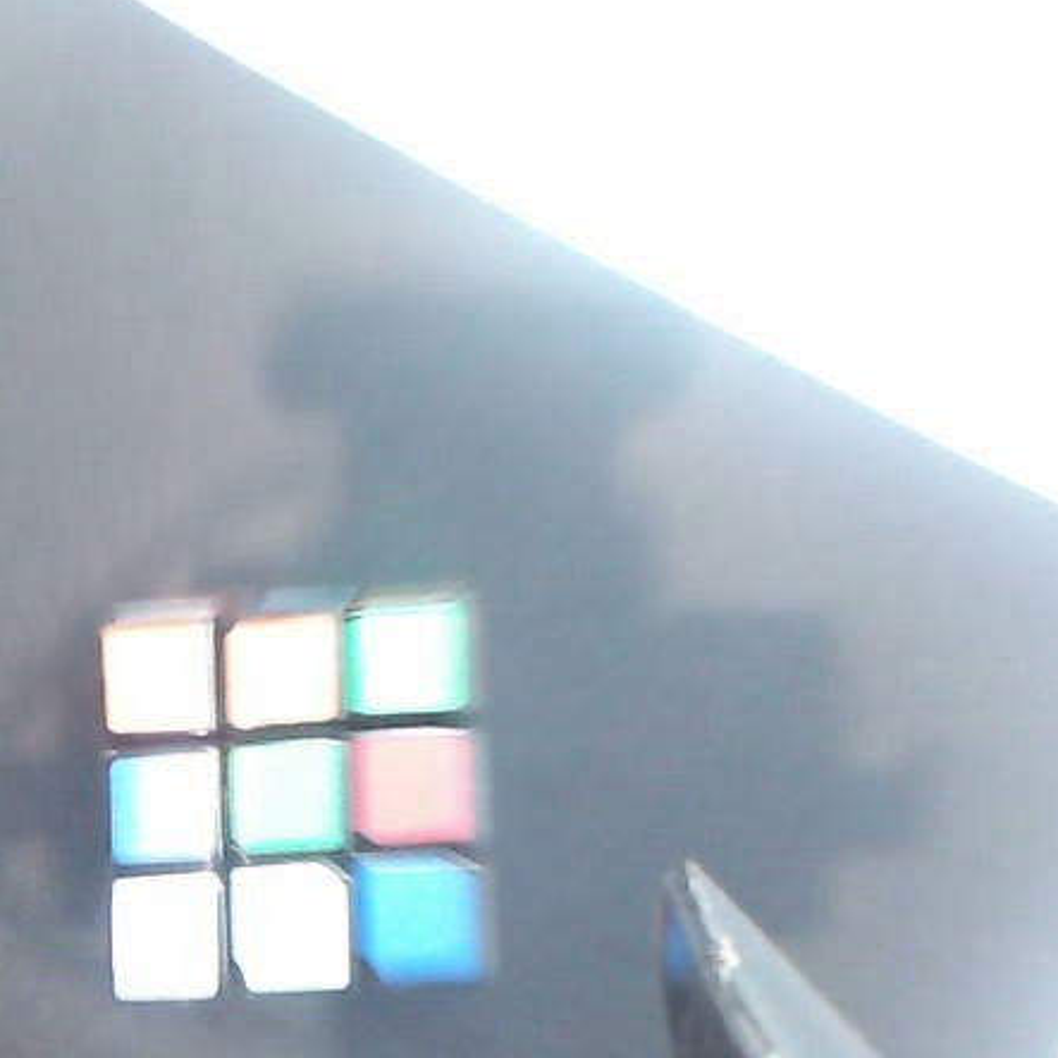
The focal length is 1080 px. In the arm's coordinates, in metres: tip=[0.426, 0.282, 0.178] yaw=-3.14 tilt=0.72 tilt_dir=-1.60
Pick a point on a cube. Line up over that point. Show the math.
Cube: pixel (287, 903)
Where the gripper would land: (328, 800)
Offset right in the picture ≈ -0.006 m
Offset up in the picture ≈ -0.015 m
Picture right, in the arm's axes = (cos(yaw), sin(yaw)) = (cos(-3.14), sin(-3.14)) = (-1.000, -0.002)
Picture up, in the arm's axes = (-sin(yaw), cos(yaw)) = (0.002, -1.000)
Move = offset right * picture right + offset up * picture up = -0.006 * (-1.000, -0.002) + (-0.015) * (0.002, -1.000) = (0.006, 0.015) m
New position = tip + move = (0.426, 0.282) + (0.006, 0.015) = (0.432, 0.297) m
Length of the move = sqrt(0.006^2 + 0.015^2) = 0.016 m
Lined up already (within 0.02 m)? 0.016 < 0.02, so yes
